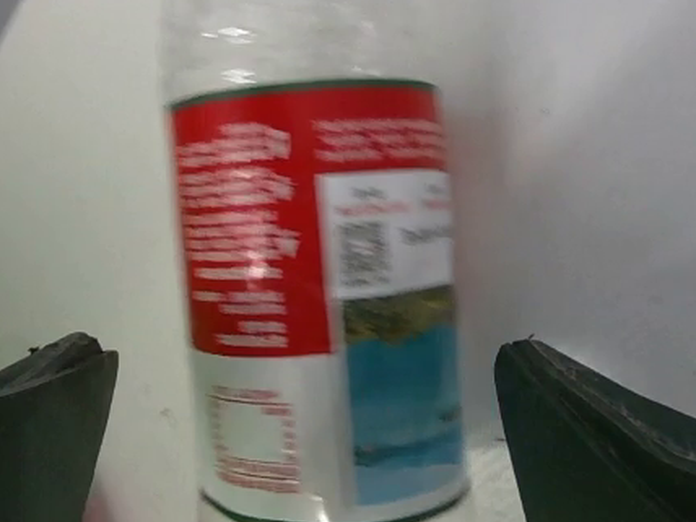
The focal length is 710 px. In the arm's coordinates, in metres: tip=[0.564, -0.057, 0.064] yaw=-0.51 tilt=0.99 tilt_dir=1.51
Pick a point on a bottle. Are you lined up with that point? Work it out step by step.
Bottle: at (309, 148)
Spot straight below the gripper: (302, 348)
Error right in the image ~ 0.015 m
Error up in the image ~ 0.038 m
Image right, in the arm's axes = (cos(yaw), sin(yaw)) = (cos(-0.51), sin(-0.51)) = (0.873, -0.488)
Image up, in the arm's axes = (-sin(yaw), cos(yaw)) = (0.488, 0.873)
Move = error right * image right + error up * image up = 0.015 * (0.873, -0.488) + 0.038 * (0.488, 0.873) = (0.032, 0.026) m
Goal = tip + move = (0.564, -0.057) + (0.032, 0.026) = (0.596, -0.031) m
Distance to move = sqrt(0.032**2 + 0.026**2) = 0.041 m
Lined up (within 0.02 m)? 0.041 >= 0.02, so no
